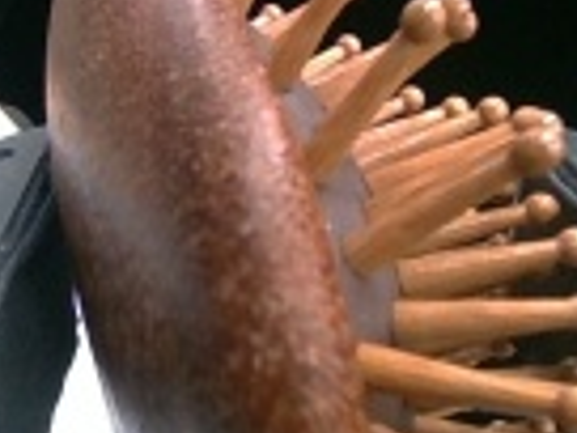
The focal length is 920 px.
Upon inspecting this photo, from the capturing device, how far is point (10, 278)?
8.1 cm

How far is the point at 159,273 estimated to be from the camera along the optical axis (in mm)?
71

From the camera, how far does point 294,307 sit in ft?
0.216

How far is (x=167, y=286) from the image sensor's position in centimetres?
7.0

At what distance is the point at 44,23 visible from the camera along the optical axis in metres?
1.480
